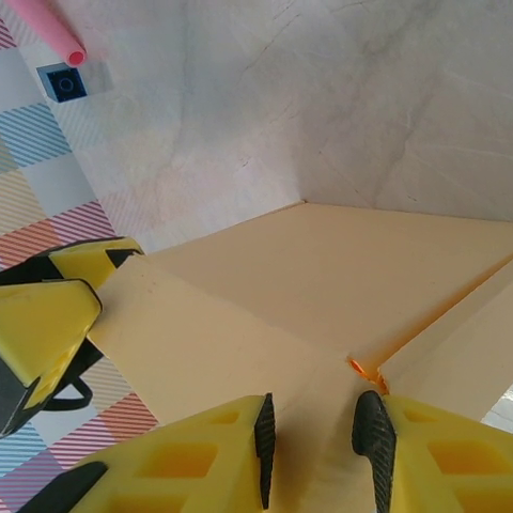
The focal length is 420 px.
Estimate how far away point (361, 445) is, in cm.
9.1
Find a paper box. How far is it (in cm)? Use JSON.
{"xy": [313, 305], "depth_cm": 12.9}
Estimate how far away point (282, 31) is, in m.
0.20
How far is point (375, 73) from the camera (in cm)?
17.4
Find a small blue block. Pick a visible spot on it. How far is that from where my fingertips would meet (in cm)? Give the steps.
Where the fingertips would meet: at (321, 416), depth ≈ 9.3 cm
Small blue block: at (61, 80), depth ≈ 45.0 cm
Forward = object depth - fingertip depth = 45.0 - 9.3 = 35.7 cm
Right of the fingertips ≈ -27.6 cm
Down from the fingertips ≈ -22.7 cm
Straight-line distance = √(forward² + right² + down²) = √(35.7² + (-27.6)² + (-22.7)²) = 50.5 cm
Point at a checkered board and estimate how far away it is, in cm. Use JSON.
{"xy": [37, 191], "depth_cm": 68.9}
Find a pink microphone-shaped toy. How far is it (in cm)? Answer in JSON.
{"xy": [55, 32], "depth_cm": 40.3}
